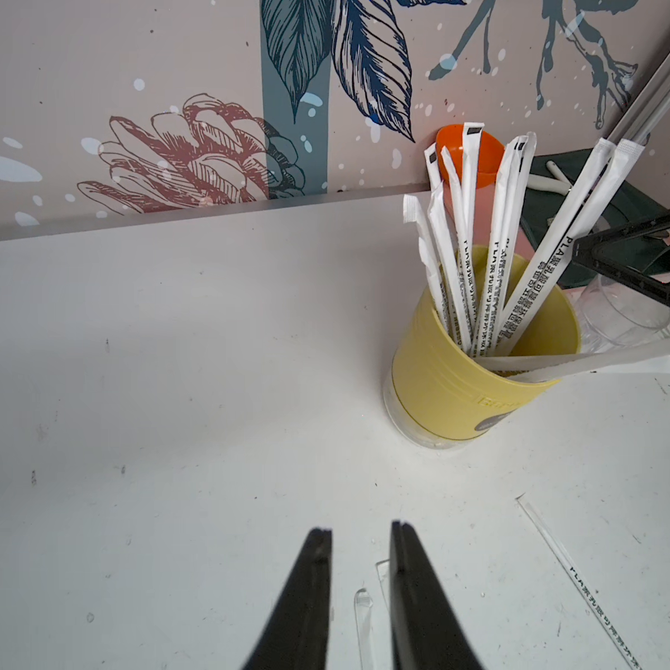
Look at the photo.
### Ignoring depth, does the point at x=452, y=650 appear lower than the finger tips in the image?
yes

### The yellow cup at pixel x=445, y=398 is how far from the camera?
0.282 m

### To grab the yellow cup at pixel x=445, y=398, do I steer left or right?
right

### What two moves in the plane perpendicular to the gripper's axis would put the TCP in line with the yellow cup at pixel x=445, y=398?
0.062 m right and 0.084 m down

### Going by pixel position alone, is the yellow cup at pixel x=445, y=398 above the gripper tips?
yes

